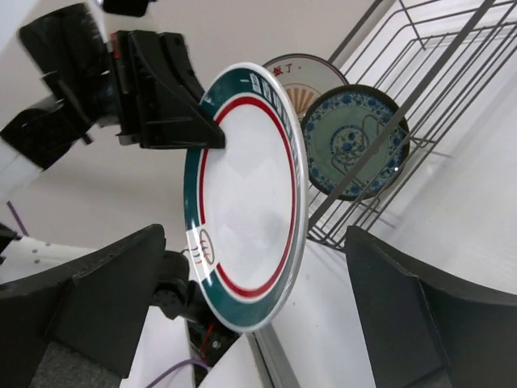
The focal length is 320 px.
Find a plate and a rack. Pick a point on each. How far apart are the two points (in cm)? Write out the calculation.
Plate: pixel (246, 187), depth ≈ 23.5 cm
Rack: pixel (430, 52), depth ≈ 53.0 cm
Gap in the image plane ≈ 37.2 cm
Depth gap = 53.0 − 23.5 = 29.5 cm
Total distance = √(gap in the image plane² + depth gap²) = √(37.2² + 29.5²) = 47.5 cm
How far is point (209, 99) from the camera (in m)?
0.252
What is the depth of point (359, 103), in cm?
41.2
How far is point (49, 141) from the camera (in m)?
0.333
